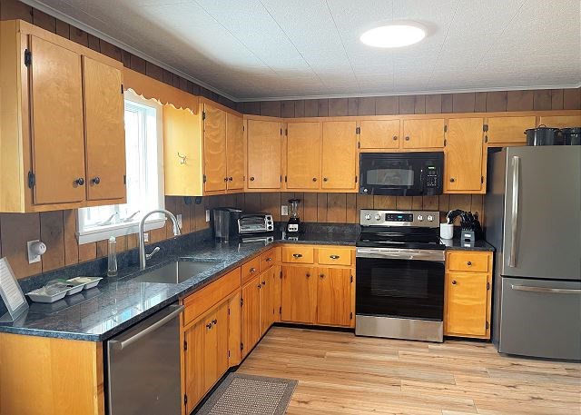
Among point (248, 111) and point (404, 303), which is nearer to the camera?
point (404, 303)

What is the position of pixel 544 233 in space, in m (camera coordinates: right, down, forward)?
(1.90, 0.20, 3.19)

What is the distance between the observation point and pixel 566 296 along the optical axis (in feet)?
10.5

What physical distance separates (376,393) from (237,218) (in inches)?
80.4

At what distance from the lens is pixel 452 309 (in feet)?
12.1

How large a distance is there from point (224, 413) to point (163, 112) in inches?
84.6

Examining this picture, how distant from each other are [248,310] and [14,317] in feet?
5.75

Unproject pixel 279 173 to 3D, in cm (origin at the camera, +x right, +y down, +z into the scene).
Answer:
(-11, -33, 415)

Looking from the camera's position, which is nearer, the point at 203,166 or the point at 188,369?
the point at 188,369

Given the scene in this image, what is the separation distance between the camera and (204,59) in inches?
118

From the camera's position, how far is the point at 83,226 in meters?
2.45

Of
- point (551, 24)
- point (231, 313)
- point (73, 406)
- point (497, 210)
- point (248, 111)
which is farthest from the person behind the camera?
point (248, 111)

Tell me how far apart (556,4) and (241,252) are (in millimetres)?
2421

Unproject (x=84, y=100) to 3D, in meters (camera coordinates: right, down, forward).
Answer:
(-0.94, -0.49, 1.95)

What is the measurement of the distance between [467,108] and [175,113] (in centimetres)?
268

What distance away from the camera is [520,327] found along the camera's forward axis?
333cm

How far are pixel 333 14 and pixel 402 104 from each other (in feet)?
7.15

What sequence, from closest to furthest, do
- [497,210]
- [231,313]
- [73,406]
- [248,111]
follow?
[73,406], [231,313], [497,210], [248,111]

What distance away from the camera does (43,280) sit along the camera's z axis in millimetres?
2109

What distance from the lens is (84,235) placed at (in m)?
2.41

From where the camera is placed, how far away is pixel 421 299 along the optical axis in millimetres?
3666

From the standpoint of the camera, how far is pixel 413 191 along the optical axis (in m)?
3.89

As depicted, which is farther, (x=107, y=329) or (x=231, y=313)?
(x=231, y=313)
